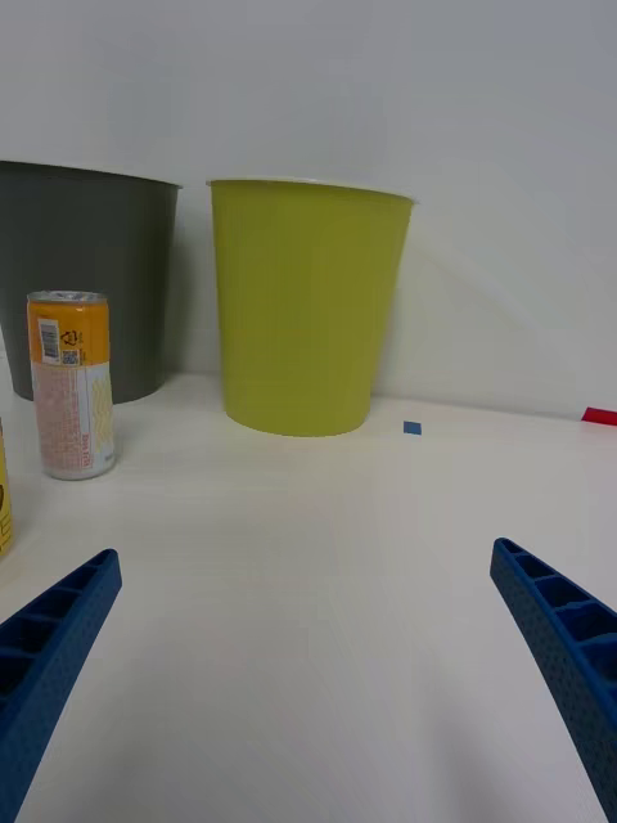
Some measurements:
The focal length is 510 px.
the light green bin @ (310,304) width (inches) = 6.7
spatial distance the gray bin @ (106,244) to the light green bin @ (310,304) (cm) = 20.4
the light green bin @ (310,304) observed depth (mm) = 450
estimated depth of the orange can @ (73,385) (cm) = 34.7
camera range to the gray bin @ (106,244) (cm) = 47.3
